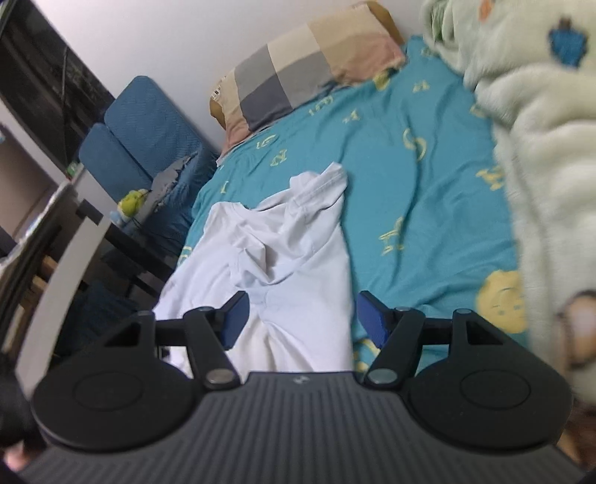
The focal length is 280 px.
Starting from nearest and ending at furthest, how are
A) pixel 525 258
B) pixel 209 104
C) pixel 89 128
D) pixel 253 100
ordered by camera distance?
pixel 525 258, pixel 253 100, pixel 209 104, pixel 89 128

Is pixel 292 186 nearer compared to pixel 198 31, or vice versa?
pixel 292 186

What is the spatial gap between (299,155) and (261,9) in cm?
80.3

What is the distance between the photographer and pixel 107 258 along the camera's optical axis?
1.237 m

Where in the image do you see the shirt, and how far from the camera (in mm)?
(290, 242), 390 mm

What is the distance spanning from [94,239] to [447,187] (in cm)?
95.1

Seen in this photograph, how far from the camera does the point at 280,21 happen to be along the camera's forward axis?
902mm

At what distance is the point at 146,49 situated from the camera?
37.55 inches

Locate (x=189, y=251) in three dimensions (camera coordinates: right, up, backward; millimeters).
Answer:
(-294, -44, -669)

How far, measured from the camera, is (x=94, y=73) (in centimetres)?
99.9

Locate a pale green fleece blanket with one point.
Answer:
(539, 149)

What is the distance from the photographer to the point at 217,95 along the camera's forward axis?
1045 mm

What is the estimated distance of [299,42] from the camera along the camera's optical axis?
81.9 cm

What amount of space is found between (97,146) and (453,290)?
5.618 ft

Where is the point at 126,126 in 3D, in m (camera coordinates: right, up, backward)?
(-0.939, 0.568, -1.167)

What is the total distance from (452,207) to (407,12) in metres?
1.051

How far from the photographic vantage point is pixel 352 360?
0.864 ft

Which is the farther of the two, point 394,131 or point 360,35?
point 360,35

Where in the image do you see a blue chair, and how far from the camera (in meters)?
[149, 134], 1.220 meters

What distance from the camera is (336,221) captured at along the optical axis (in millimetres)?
385
